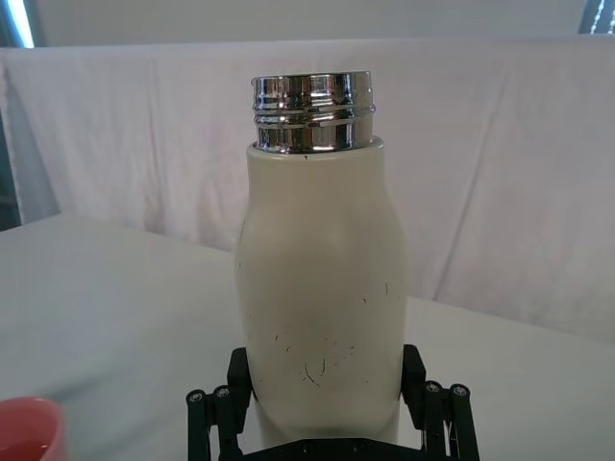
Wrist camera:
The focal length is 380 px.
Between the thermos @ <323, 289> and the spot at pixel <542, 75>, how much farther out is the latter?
Around 28.0 cm.
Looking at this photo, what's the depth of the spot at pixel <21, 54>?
Around 74.2 cm.
